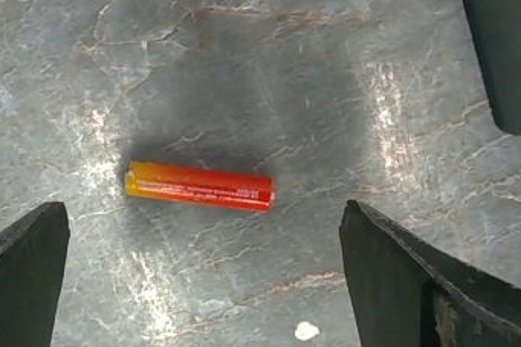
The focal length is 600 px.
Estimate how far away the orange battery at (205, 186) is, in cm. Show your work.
Real span: about 4.3 cm
Opposite edges: (125, 177), (272, 195)
Span in pixels = sqrt((272 - 125)^2 + (195 - 177)^2) = 148 px
Distance = focal length * real span / span in pixels = 600 * 4.3 / 148 = 17.4 cm
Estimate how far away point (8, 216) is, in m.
0.19
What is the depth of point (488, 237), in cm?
17.7
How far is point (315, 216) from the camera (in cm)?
18.1
